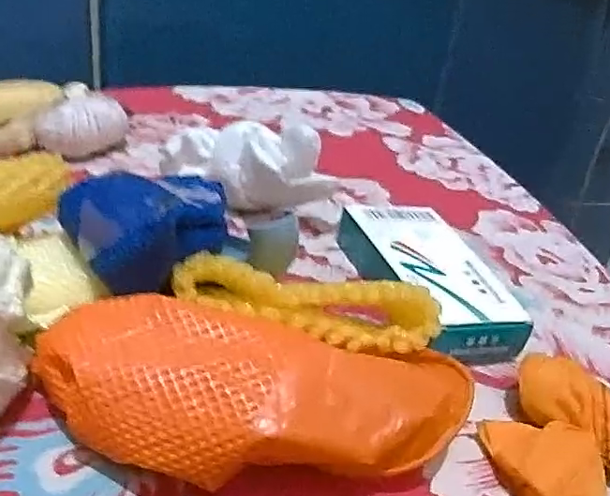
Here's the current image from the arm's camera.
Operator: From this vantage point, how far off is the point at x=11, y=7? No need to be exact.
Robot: About 0.48 m.
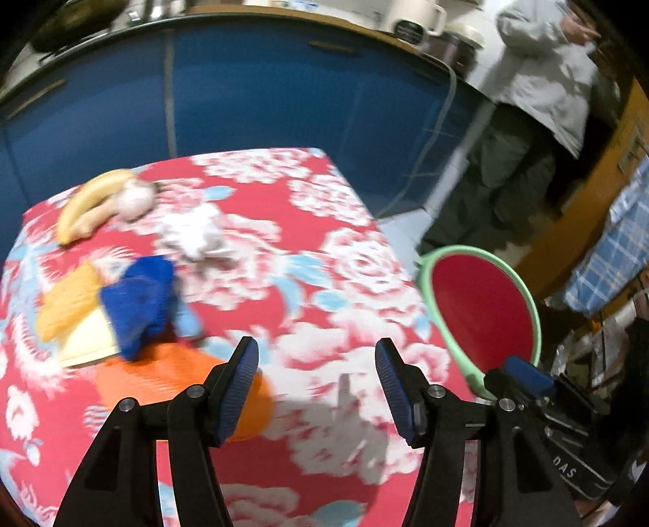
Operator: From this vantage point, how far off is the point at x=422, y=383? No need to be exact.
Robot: About 0.08 m.
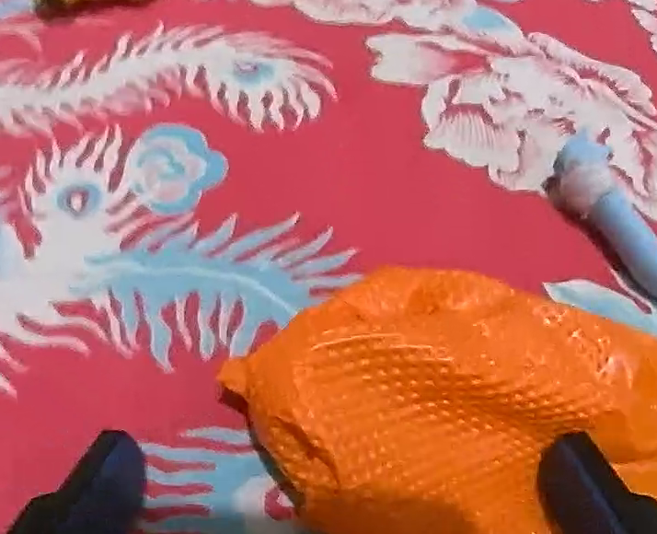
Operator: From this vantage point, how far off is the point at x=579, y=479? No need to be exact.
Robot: About 0.09 m.
